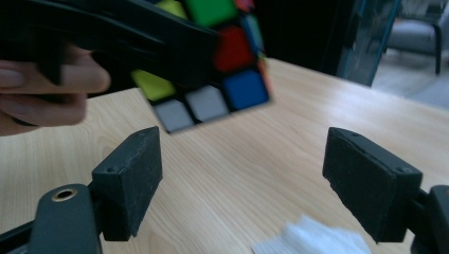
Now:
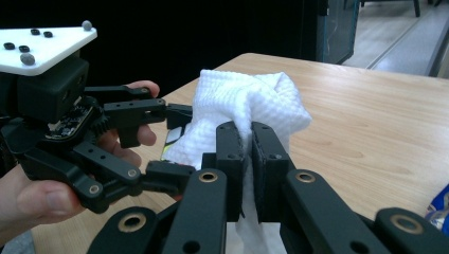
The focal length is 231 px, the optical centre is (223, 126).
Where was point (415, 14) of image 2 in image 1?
[435, 71]
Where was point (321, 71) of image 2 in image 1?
[349, 89]
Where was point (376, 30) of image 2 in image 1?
[394, 77]
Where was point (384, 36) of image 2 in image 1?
[402, 85]
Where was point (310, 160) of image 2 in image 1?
hidden
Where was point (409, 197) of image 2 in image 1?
out of view
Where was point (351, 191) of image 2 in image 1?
hidden
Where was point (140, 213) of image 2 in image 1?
on the gripper
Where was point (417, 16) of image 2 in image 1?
[437, 73]
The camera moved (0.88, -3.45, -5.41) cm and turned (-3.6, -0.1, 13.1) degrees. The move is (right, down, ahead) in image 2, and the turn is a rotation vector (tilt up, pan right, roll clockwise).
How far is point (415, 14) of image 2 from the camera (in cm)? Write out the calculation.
Same point in image 1: (435, 71)
Lens distortion: small
Without the rotation = (435, 71) rotated by (3.6, 0.1, -13.1) degrees = (421, 7)
Parallax in y = 7 - 14 = -7 px, too small to triangulate
Depth by eye ≈ 249.5 cm
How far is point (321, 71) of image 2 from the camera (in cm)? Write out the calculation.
Same point in image 1: (349, 89)
Lens distortion: small
Without the rotation = (349, 89) rotated by (3.6, 0.1, -13.1) degrees = (338, 46)
Parallax in y = 46 - 71 = -25 px
Pixels from centre = 46 - 126 = -80 px
Depth = (focal length · move down - pixels from centre · move ahead) / parallax = (231 · (-3.45) - (-80) · (-5.41)) / (-25) = (-796.95 - 432.8) / (-25) = -1229.75 / (-25) = 49.2 cm
